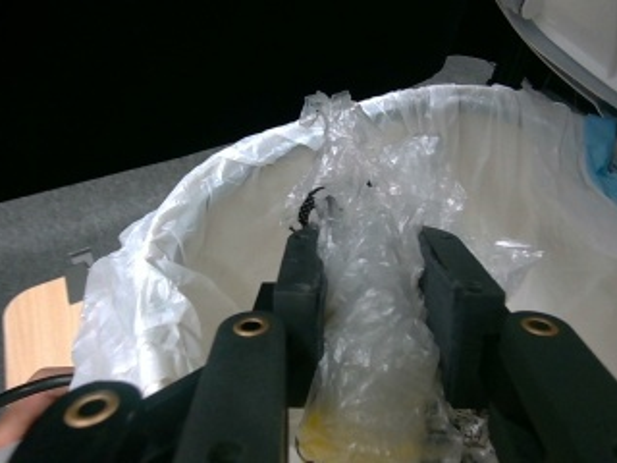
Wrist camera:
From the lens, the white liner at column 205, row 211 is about 165 mm away.
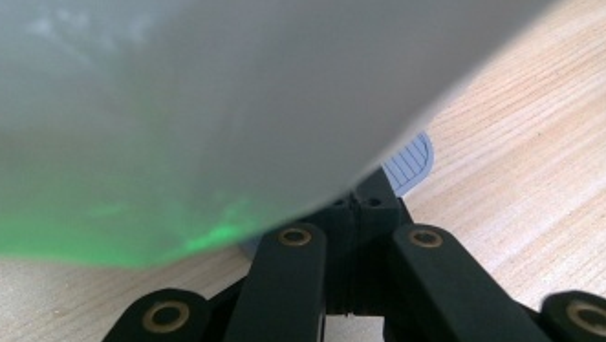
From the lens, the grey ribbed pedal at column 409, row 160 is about 136 mm away.
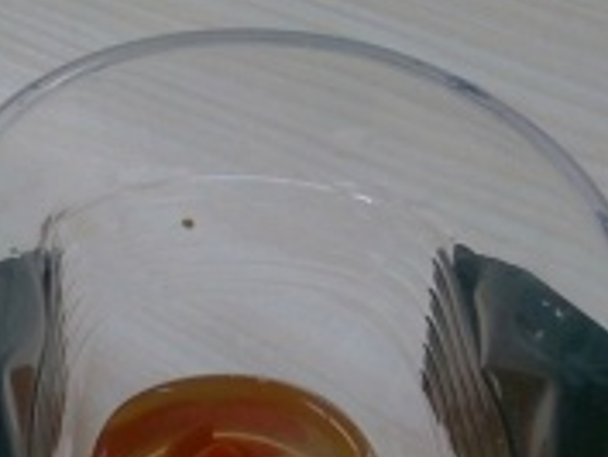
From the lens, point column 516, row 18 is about 289 mm away.
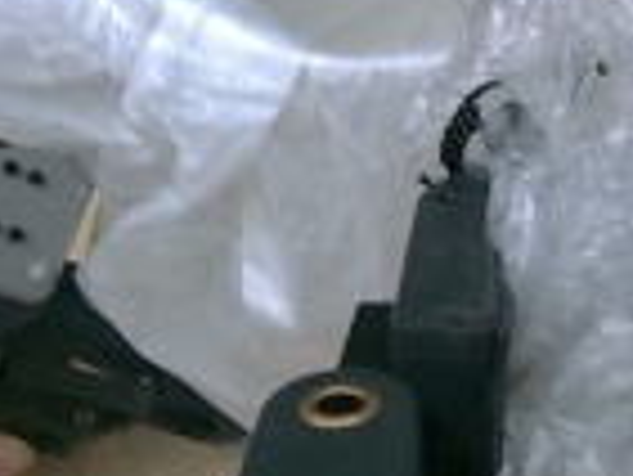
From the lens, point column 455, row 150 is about 109 mm away.
